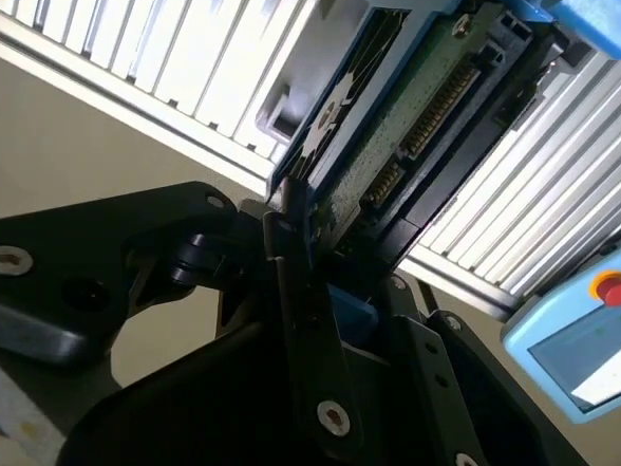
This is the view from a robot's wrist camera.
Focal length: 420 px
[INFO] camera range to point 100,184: 130 centimetres
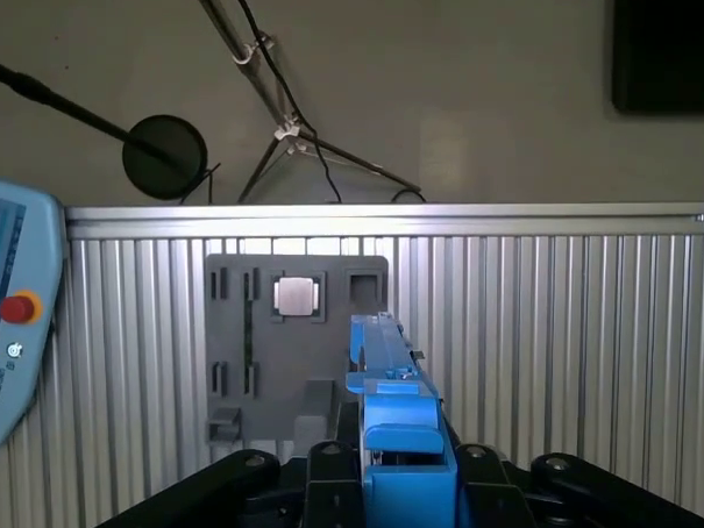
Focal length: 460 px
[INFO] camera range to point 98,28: 129 centimetres
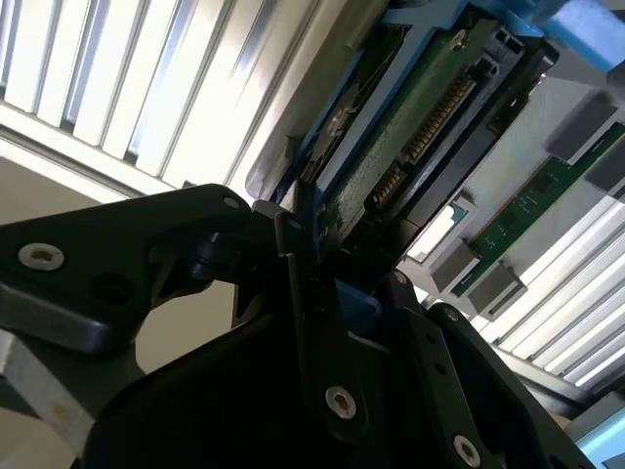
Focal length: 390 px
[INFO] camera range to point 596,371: 34 centimetres
